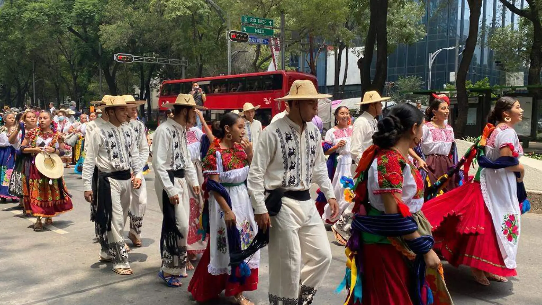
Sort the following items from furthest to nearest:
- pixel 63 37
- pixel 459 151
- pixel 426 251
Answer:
1. pixel 63 37
2. pixel 459 151
3. pixel 426 251

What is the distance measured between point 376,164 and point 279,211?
0.90m

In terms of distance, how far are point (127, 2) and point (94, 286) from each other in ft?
105

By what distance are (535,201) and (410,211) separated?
6.10 m

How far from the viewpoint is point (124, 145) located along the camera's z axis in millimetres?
5418

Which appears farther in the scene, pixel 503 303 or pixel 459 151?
pixel 459 151

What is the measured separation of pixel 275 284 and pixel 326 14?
2405 cm

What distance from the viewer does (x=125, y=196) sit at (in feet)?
17.9

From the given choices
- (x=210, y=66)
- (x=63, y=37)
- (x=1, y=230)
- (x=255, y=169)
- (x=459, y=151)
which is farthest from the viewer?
(x=63, y=37)

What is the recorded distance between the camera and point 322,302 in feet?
14.3

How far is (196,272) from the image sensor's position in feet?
14.5

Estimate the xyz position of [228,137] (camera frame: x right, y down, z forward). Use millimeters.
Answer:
(-385, -134, 4387)

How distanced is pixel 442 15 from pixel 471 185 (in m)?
43.9

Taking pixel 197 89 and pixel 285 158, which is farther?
pixel 197 89

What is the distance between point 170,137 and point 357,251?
8.10ft

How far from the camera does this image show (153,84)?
148 ft

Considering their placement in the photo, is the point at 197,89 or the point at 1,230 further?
the point at 197,89

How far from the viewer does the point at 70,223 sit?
776 centimetres

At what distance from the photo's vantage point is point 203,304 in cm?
436

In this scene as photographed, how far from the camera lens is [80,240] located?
21.8 ft

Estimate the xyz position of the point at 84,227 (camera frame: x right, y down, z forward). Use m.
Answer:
(-2.84, 1.14, 7.45)

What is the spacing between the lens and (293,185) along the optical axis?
361 centimetres

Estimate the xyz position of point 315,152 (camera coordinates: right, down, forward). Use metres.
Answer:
(0.35, 0.00, 3.85)
